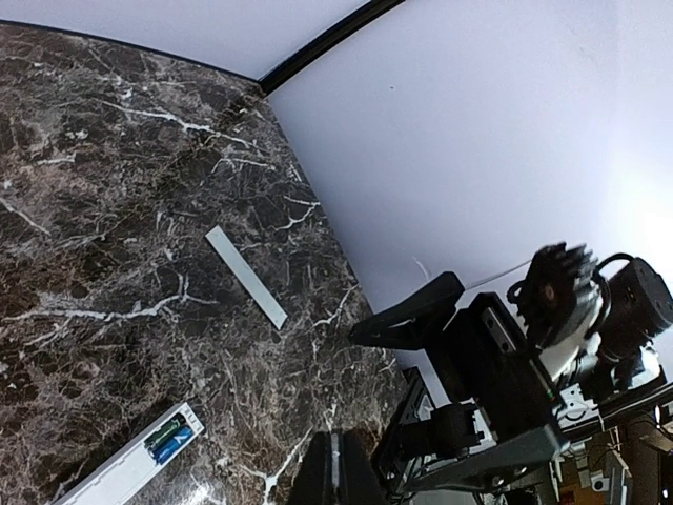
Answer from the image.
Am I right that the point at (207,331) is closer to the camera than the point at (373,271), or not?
Yes
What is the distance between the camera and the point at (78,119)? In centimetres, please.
30.8
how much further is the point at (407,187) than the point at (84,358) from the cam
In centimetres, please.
46.7
